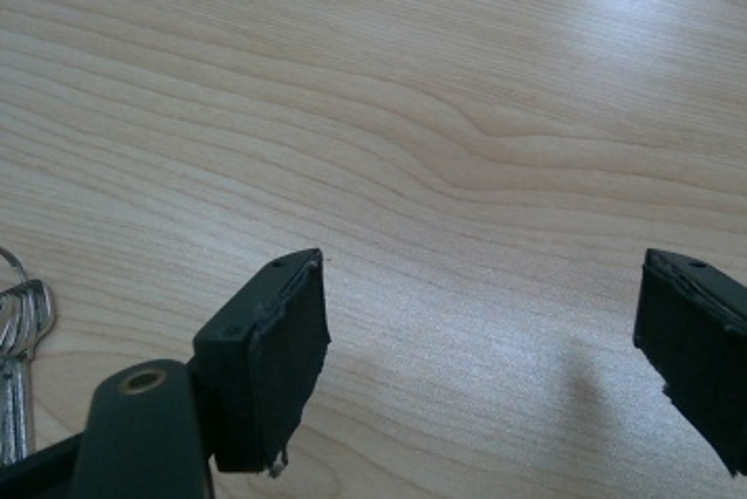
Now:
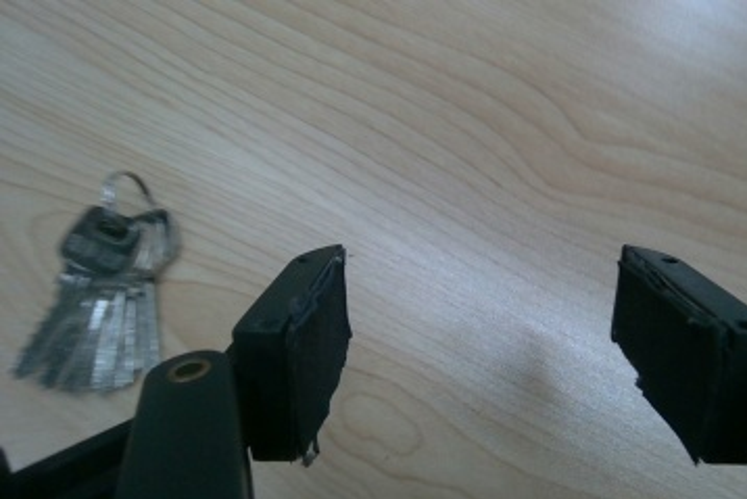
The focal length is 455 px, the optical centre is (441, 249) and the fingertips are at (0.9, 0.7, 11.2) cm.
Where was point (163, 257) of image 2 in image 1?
[36, 331]
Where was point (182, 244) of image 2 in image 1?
[60, 313]
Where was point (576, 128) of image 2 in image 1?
[477, 126]
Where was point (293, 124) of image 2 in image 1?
[179, 169]
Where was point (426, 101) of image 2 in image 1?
[318, 125]
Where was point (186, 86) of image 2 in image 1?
[66, 150]
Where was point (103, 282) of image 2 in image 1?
out of view
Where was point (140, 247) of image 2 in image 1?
[6, 324]
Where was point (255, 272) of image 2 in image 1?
[143, 330]
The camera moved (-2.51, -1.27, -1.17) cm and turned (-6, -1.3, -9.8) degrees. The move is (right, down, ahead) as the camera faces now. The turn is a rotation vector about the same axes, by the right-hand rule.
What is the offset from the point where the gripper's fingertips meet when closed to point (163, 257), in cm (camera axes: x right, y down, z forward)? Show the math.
In image 1: (36, 331)
Lens distortion: small
Without the rotation = (36, 331) rotated by (6, 1.3, 9.8) degrees = (52, 215)
Disparity in x = 52 - 163 = -111 px
Pixels from centre = 52 - 441 = -389 px
Depth = (focal length * move right - pixels from centre * move ahead) / disparity = (455 * (-2.51) - (-389) * (-1.17)) / (-111) = (-1142.05 - 455.13) / (-111) = -1597.18 / (-111) = 14.4 cm
Right of the camera = (x - centre x) * depth / focal length = (163 - 441) * 14.4 / 455 = -8.8 cm
Down from the camera = (y - centre y) * depth / focal length = (257 - 249) * 14.4 / 455 = 0.3 cm
Offset = (right, down, depth) - fingertips = (-8.8, 0.3, 14.4) - (0.9, 0.7, 11.2) = (-9.7, -0.4, 3.2) cm
Between the fingers? no
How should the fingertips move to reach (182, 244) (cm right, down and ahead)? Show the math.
In image 1: (60, 313)
Lens distortion: small
Without the rotation = (60, 313) rotated by (6, 1.3, 9.8) degrees = (77, 201)
Disparity in x = 77 - 182 = -105 px
Pixels from centre = 77 - 441 = -364 px
Depth = (focal length * move right - pixels from centre * move ahead) / disparity = (455 * (-2.51) - (-364) * (-1.17)) / (-105) = (-1142.05 - 425.88) / (-105) = -1567.93 / (-105) = 14.9 cm
Right of the camera = (x - centre x) * depth / focal length = (182 - 441) * 14.9 / 455 = -8.5 cm
Down from the camera = (y - centre y) * depth / focal length = (244 - 249) * 14.9 / 455 = -0.2 cm
Offset = (right, down, depth) - fingertips = (-8.5, -0.2, 14.9) - (0.9, 0.7, 11.2) = (-9.4, -0.9, 3.7) cm
Between the fingers? no
